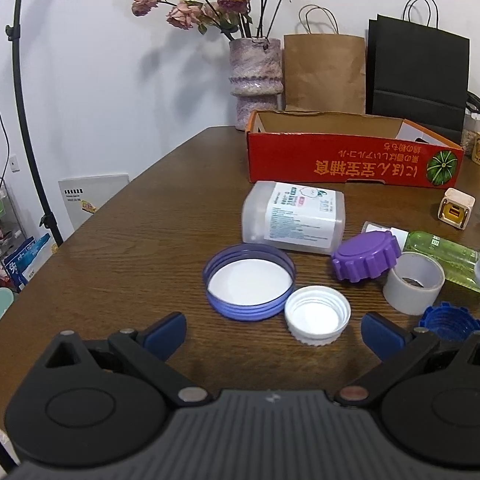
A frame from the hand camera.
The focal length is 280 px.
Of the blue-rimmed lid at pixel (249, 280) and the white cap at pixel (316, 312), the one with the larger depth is the blue-rimmed lid.
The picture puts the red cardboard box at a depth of 13.2 inches.
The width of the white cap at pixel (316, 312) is 1.6 inches.
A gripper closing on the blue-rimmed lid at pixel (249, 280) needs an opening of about 2.6 inches.
